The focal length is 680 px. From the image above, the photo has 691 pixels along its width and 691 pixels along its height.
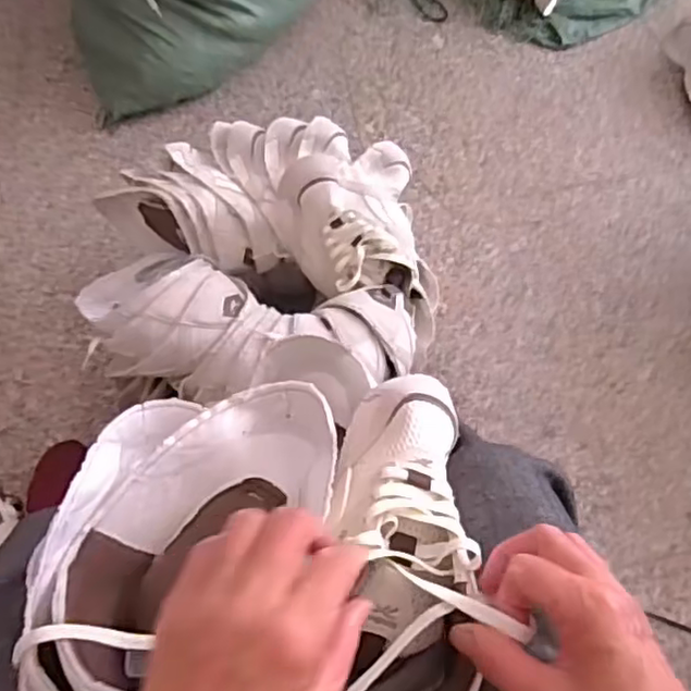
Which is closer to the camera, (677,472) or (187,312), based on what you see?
(187,312)

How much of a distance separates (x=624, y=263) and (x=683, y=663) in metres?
0.584

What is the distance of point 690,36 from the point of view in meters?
1.226

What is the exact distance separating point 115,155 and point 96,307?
496 mm

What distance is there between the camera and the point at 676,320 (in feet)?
3.314

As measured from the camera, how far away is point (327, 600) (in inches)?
11.39

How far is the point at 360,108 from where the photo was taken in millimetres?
1266

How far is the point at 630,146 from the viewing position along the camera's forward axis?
3.862ft

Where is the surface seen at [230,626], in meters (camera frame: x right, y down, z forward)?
(-0.044, 0.109, 0.270)

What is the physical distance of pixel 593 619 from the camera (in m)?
0.306

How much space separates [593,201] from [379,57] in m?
0.511

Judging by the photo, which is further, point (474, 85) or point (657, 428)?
point (474, 85)

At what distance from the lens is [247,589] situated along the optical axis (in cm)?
28.0

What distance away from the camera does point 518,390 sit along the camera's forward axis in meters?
0.974

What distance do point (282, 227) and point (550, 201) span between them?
518 millimetres

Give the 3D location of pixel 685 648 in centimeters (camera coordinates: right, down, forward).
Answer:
(41.2, 36.7, 79.6)

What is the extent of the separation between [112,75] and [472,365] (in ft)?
2.772

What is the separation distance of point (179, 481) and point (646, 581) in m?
0.655

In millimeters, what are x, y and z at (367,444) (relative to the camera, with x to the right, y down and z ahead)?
(15, 64, 439)

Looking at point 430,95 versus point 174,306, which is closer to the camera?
point 174,306

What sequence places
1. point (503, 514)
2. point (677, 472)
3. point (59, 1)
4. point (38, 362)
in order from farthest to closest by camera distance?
point (59, 1) > point (38, 362) > point (677, 472) > point (503, 514)

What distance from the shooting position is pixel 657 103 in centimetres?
121.7

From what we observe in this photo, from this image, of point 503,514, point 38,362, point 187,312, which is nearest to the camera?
point 503,514
